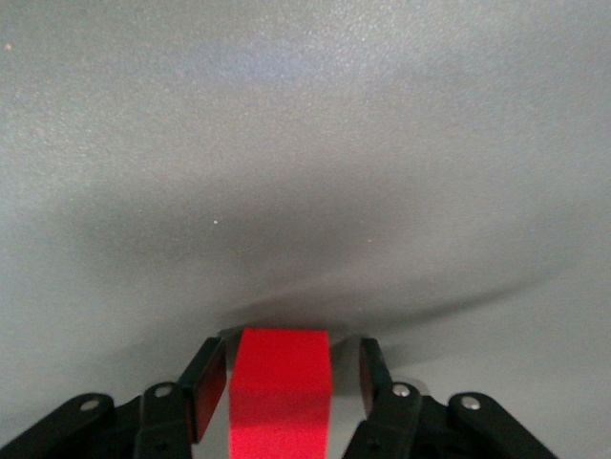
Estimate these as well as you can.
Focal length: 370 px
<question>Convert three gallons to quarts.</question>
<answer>12 quarts</answer>
<question>Tell me the distance from the camera to the red cube at (282, 383).</question>
<answer>12.4 centimeters</answer>
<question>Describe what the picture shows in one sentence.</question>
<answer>A bright red block sits between the two black fingers of a gripper, against a plain grey surface with soft shadows.</answer>
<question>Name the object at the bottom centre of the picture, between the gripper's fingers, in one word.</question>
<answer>Block</answer>
